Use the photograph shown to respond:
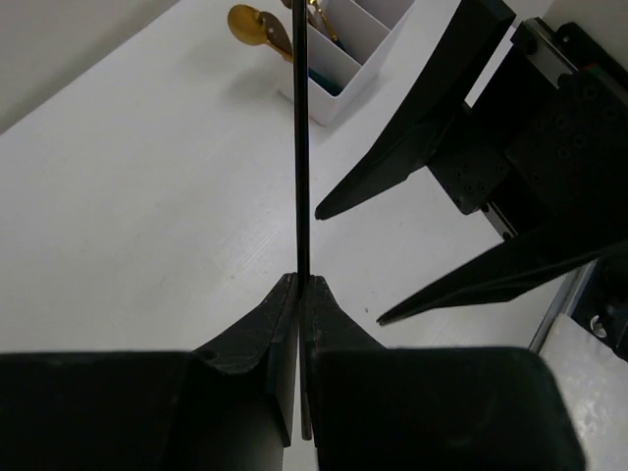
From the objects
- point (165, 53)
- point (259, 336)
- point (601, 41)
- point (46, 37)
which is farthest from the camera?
point (165, 53)

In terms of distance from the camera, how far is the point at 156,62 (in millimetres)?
528

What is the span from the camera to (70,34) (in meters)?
0.466

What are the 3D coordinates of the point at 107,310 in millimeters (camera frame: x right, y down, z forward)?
(-241, 80, 438)

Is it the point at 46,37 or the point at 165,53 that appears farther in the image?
the point at 165,53

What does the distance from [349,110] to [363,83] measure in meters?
0.041

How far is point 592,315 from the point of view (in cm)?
54.3

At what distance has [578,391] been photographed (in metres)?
0.512

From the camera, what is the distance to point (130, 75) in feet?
1.694

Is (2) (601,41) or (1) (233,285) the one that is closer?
(2) (601,41)

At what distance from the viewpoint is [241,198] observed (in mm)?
501

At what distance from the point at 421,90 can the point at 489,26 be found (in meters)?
0.037

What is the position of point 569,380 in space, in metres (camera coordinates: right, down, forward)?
(0.342, 0.188, 0.513)

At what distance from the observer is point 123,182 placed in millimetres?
479

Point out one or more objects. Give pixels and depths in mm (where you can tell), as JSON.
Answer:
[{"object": "chopstick", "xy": [299, 147]}, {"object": "white divided container", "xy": [358, 44], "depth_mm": 518}]

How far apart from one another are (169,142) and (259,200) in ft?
0.463

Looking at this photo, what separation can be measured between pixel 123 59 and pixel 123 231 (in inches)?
9.64

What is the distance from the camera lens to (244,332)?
90 millimetres
